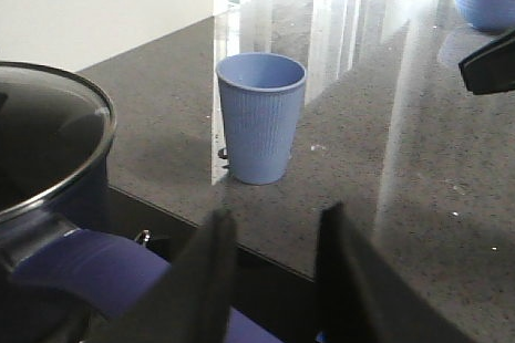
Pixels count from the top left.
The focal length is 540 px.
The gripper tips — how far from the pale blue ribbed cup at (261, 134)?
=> 36.9 centimeters.
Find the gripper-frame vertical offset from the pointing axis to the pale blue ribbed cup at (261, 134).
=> 13.3 centimeters down.
